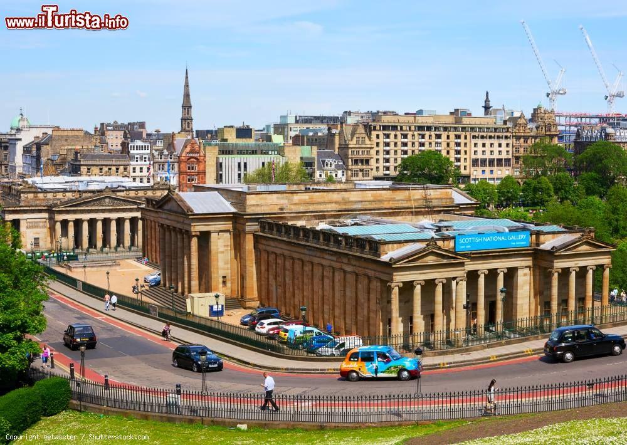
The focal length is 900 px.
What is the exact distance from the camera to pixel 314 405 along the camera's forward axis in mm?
55156

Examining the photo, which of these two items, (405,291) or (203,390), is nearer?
(203,390)

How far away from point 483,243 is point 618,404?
27652mm

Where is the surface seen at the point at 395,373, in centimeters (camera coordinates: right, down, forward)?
(579, 1059, 6338)

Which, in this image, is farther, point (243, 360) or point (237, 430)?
point (243, 360)

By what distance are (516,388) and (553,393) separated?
2.32 meters

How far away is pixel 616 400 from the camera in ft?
176

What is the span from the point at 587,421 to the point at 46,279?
46.3 metres

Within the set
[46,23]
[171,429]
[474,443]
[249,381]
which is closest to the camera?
[474,443]

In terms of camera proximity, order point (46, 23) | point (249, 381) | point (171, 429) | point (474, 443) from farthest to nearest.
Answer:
point (46, 23) → point (249, 381) → point (171, 429) → point (474, 443)

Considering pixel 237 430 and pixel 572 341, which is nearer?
pixel 237 430

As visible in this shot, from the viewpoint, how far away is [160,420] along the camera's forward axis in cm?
5525

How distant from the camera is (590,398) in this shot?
5384 cm

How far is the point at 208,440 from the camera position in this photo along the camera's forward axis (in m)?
50.6

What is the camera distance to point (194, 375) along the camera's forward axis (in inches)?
2643

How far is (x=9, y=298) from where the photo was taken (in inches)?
2429

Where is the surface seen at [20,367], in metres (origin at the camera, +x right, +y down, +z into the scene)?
(-19.47, 9.64, 59.97)

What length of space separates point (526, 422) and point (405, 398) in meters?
7.56

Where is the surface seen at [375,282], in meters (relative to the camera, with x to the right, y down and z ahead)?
(5.27, 5.06, 76.25)

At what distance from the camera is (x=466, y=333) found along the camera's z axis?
248 ft

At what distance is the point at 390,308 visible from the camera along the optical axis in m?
74.8

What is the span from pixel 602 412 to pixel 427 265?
1024 inches

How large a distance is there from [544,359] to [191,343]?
3007 centimetres
